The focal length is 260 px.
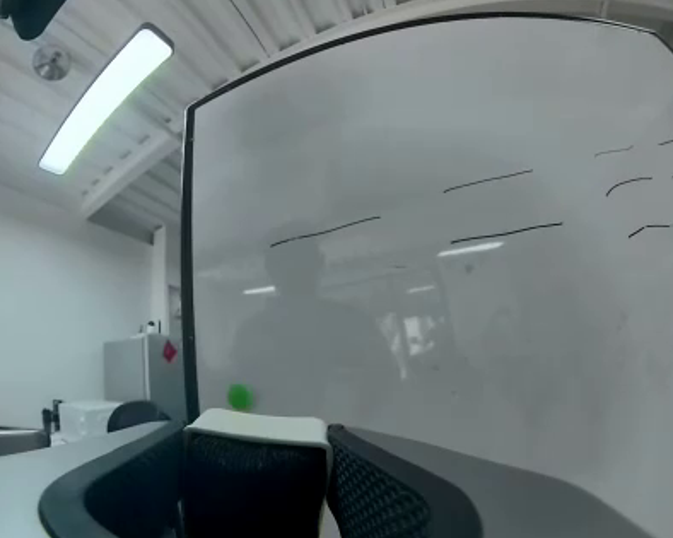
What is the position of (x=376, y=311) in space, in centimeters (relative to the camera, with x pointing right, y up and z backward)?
(4.0, -4.1, -25.8)

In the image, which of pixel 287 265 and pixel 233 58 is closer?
pixel 287 265

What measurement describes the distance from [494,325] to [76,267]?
281.4cm

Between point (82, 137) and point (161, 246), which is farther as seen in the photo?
point (161, 246)

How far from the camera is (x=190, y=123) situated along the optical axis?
0.412m

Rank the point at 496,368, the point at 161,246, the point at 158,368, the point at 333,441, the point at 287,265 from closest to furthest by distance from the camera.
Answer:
the point at 333,441 → the point at 496,368 → the point at 287,265 → the point at 158,368 → the point at 161,246

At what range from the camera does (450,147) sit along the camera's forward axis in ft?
0.986

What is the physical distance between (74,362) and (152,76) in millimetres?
2336

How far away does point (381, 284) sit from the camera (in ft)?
0.870

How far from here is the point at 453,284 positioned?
0.255 m

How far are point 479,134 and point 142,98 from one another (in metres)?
2.020

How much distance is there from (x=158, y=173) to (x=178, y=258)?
1129 millimetres

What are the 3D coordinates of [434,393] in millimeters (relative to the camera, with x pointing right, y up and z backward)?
(95, -111, -226)

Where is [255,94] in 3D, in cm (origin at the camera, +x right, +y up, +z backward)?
(-12.3, 30.8, -39.5)

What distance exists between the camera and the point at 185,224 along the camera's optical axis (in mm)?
337

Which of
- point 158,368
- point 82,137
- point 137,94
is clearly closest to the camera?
point 82,137

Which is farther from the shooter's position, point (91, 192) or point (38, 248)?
point (91, 192)

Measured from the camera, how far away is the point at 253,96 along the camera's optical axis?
394 mm

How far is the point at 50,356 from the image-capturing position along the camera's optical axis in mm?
1154

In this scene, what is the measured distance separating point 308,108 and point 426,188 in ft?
0.695

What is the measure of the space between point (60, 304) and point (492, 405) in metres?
2.689

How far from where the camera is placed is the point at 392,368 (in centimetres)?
23.9

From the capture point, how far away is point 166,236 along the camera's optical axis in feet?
8.586
